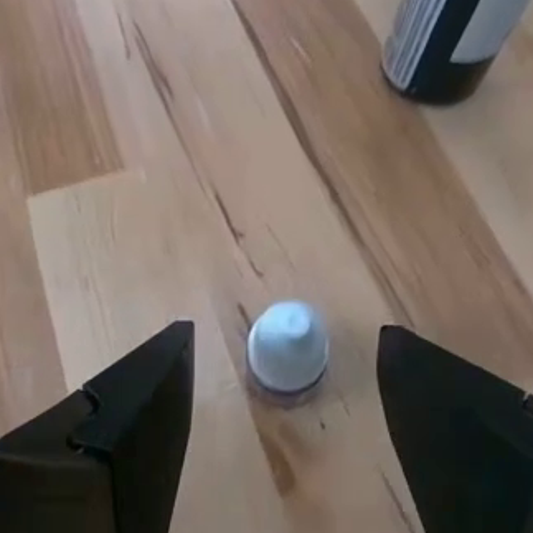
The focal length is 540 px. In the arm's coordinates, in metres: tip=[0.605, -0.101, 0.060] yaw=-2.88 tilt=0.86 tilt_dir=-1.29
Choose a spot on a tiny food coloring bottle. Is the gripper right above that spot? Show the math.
Tiny food coloring bottle: at (287, 350)
Where the gripper would land: (297, 352)
Error right in the picture: about -0.003 m
Error up in the picture: about -0.004 m
Picture right, in the arm's axes = (cos(yaw), sin(yaw)) = (cos(-2.88), sin(-2.88)) = (-0.966, -0.259)
Picture up, in the arm's axes = (-sin(yaw), cos(yaw)) = (0.259, -0.966)
Move = error right * picture right + error up * picture up = -0.003 * (-0.966, -0.259) + (-0.004) * (0.259, -0.966) = (0.002, 0.005) m
Goal = tip + move = (0.605, -0.101) + (0.002, 0.005) = (0.607, -0.096) m
Distance to move = sqrt(0.002^2 + 0.005^2) = 0.005 m
Lined up (within 0.02 m)? 0.005 < 0.02, so yes
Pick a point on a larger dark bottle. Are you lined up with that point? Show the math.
Larger dark bottle: at (461, 17)
Where the gripper would land: (297, 352)
Error right in the picture: about 0.048 m
Error up in the picture: about 0.091 m
Picture right, in the arm's axes = (cos(yaw), sin(yaw)) = (cos(-2.88), sin(-2.88)) = (-0.966, -0.259)
Picture up, in the arm's axes = (-sin(yaw), cos(yaw)) = (0.259, -0.966)
Move = error right * picture right + error up * picture up = 0.048 * (-0.966, -0.259) + 0.091 * (0.259, -0.966) = (-0.023, -0.100) m
Goal = tip + move = (0.605, -0.101) + (-0.023, -0.100) = (0.582, -0.201) m
Distance to move = sqrt((-0.023)^2 + (-0.100)^2) = 0.103 m
Lined up (within 0.02 m)? 0.103 >= 0.02, so no
